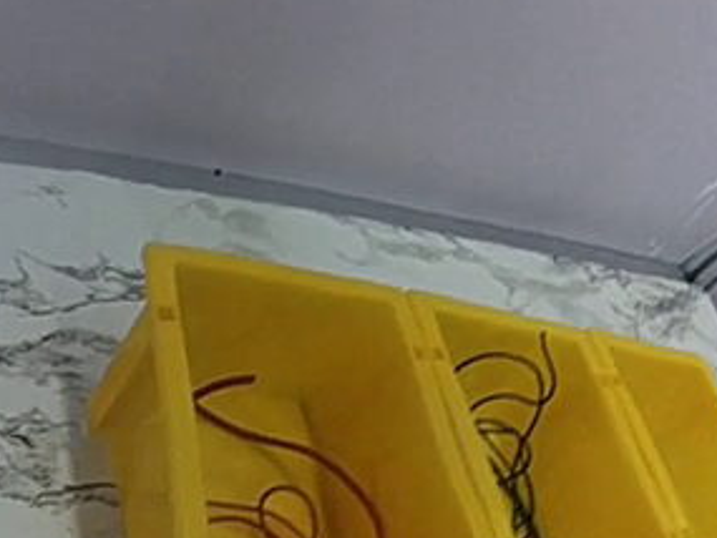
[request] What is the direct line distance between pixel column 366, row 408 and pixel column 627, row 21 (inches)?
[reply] Approx. 13 inches.
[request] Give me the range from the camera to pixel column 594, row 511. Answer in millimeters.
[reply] Approx. 389 millimeters.
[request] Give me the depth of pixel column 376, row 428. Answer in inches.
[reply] Approx. 13 inches.
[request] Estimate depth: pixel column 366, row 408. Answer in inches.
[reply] Approx. 14 inches.
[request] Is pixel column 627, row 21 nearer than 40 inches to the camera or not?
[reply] Yep.
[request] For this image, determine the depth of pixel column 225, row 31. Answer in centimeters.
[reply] Approx. 43 centimeters.
